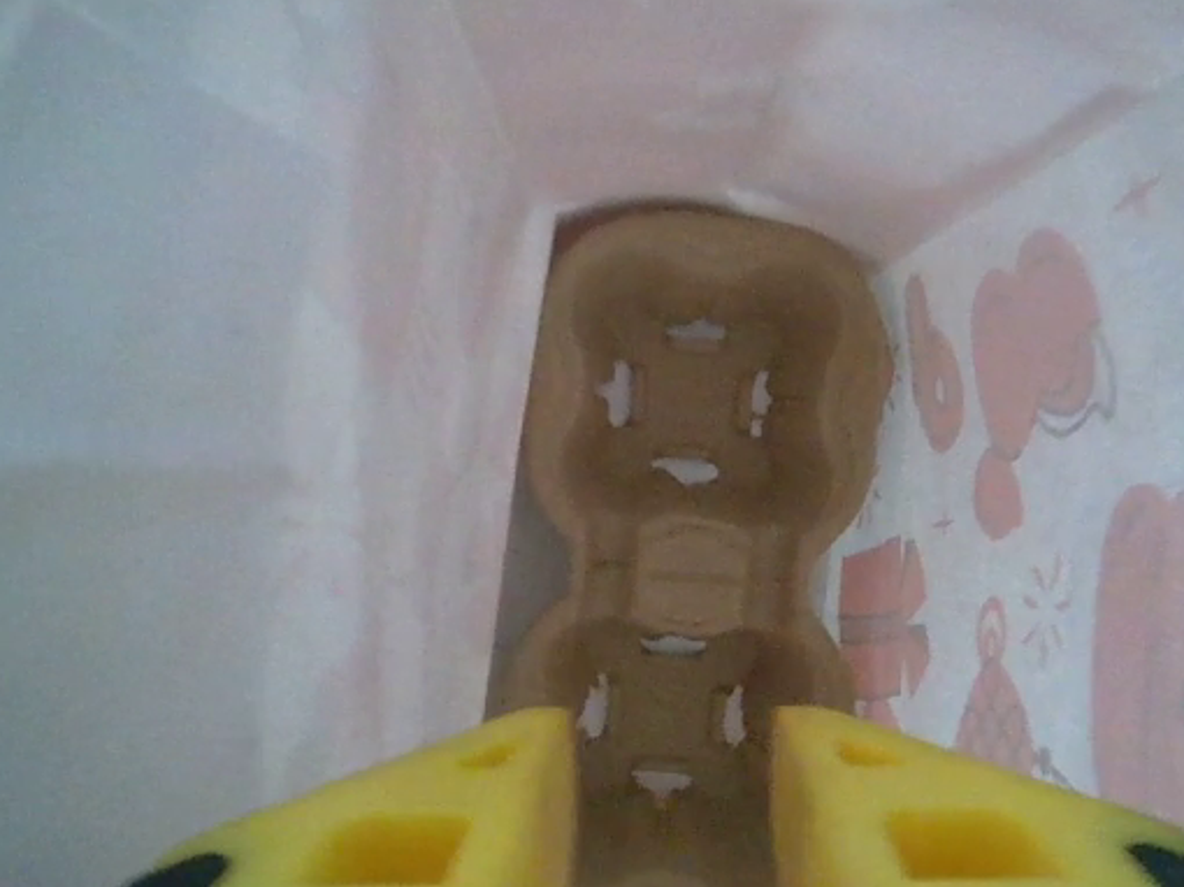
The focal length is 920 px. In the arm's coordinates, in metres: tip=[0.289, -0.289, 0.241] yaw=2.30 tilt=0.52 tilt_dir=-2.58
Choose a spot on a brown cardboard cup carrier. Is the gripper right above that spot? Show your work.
Brown cardboard cup carrier: at (690, 549)
Going straight down, the gripper lands at: (610, 564)
Offset right in the image ≈ 0.025 m
Offset up in the image ≈ 0.005 m
Image right, in the arm's axes = (cos(yaw), sin(yaw)) = (cos(2.30), sin(2.30)) = (-0.666, 0.746)
Image up, in the arm's axes = (-sin(yaw), cos(yaw)) = (-0.746, -0.666)
Move = offset right × image right + offset up × image up = 0.025 × (-0.666, 0.746) + 0.005 × (-0.746, -0.666) = (-0.020, 0.015) m
Target = tip + move = (0.289, -0.289) + (-0.020, 0.015) = (0.269, -0.274) m
Distance to move = √((-0.020)² + 0.015²) = 0.025 m
Lined up (within 0.02 m)? 0.025 ≥ 0.02, so no
